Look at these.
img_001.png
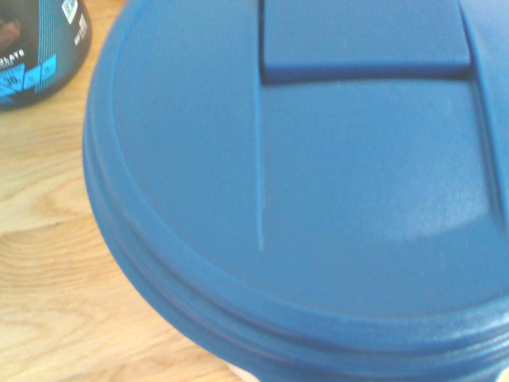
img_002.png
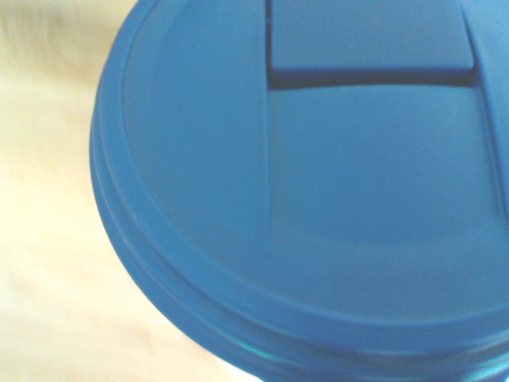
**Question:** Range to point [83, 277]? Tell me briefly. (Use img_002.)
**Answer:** The distance between the lens and point [83, 277] is 33.4 cm.

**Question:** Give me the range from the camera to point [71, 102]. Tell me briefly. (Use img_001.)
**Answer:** Point [71, 102] is at a depth of 36.0 cm.

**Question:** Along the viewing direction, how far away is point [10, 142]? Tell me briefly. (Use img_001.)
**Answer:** The estimated depth of point [10, 142] from the camera is 34.5 cm.

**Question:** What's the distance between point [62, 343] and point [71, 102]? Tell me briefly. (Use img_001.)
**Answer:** The distance from point [62, 343] to point [71, 102] is 17.4 cm.

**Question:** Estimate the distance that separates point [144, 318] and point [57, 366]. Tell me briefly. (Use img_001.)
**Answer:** As the crow flies, point [144, 318] to point [57, 366] is 5.4 cm.

